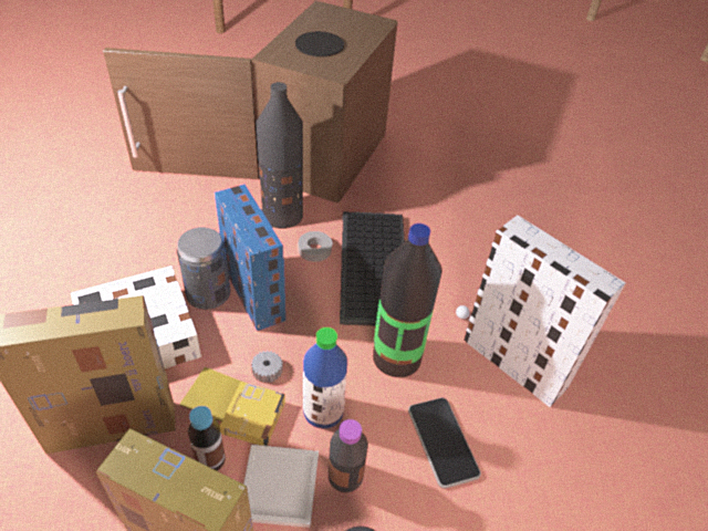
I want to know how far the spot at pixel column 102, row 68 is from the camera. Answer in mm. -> approximately 1733 millimeters
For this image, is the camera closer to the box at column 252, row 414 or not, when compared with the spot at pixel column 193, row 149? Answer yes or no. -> yes
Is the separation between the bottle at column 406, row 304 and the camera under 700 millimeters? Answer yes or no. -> no
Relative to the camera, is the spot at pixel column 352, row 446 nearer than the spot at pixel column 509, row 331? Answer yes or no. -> yes
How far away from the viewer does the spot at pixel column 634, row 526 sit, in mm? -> approximately 947 millimeters
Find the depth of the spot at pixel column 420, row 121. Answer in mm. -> approximately 1646 millimeters
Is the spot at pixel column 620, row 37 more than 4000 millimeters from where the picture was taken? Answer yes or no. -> no
